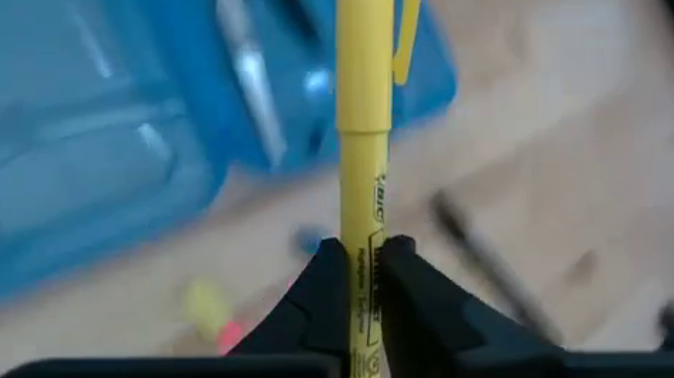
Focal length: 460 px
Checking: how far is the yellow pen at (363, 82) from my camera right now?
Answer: 91 mm
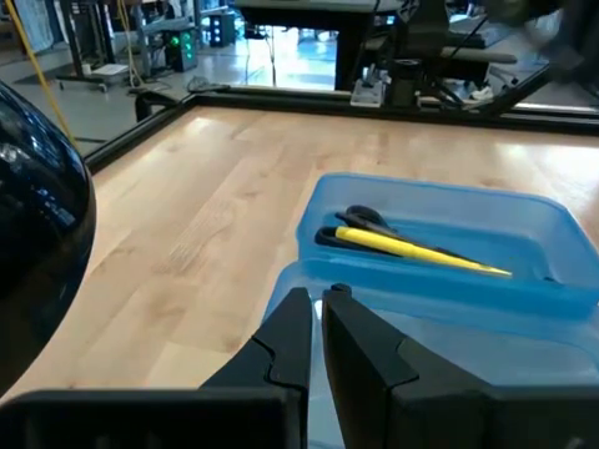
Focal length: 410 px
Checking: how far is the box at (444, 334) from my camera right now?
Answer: 280 mm
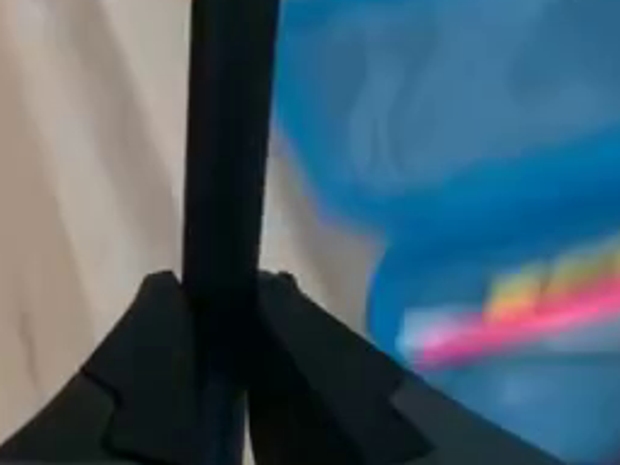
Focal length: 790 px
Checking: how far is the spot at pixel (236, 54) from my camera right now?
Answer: 86 mm
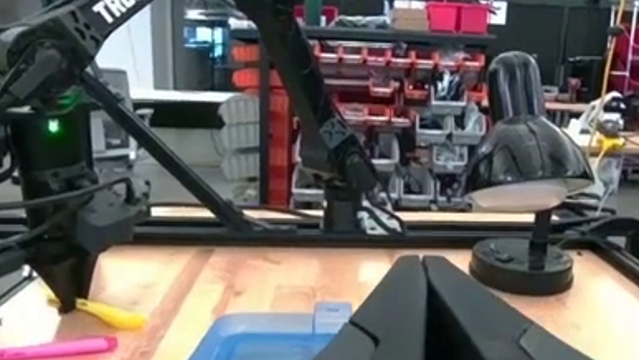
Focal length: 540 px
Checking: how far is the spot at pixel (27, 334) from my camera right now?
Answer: 517 mm
